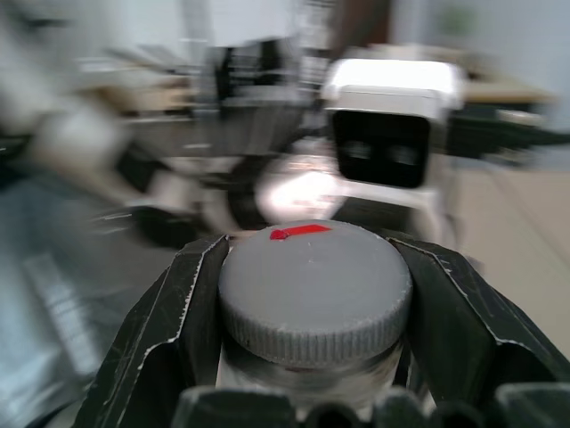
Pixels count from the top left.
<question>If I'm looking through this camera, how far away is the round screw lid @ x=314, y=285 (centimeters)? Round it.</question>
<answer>8 cm</answer>
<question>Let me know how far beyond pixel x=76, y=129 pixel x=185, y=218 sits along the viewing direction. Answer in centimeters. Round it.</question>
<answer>4 cm</answer>
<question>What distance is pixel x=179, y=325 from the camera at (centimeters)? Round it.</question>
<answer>6 cm</answer>
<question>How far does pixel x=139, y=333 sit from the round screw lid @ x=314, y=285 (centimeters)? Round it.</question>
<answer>4 cm</answer>
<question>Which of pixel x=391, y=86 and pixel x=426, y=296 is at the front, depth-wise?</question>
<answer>pixel x=426, y=296</answer>
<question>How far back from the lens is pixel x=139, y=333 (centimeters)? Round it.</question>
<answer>6 cm</answer>
